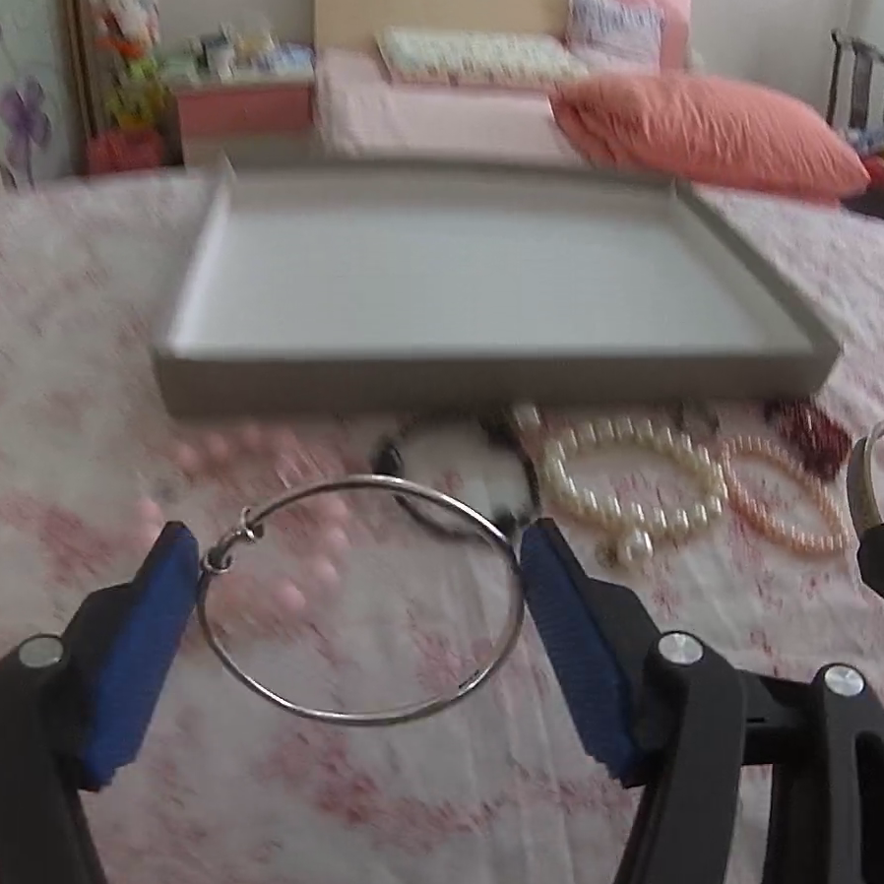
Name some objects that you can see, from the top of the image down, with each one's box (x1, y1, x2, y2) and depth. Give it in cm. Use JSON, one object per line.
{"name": "pink nightstand", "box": [173, 72, 318, 166], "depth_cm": 181.5}
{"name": "coral pink pillow", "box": [551, 73, 869, 201], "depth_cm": 103.1}
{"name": "white rectangular tray", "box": [157, 161, 839, 416], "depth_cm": 31.2}
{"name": "white pearl bracelet", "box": [513, 404, 728, 565], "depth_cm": 19.2}
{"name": "black bracelet", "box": [371, 414, 542, 541], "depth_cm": 22.5}

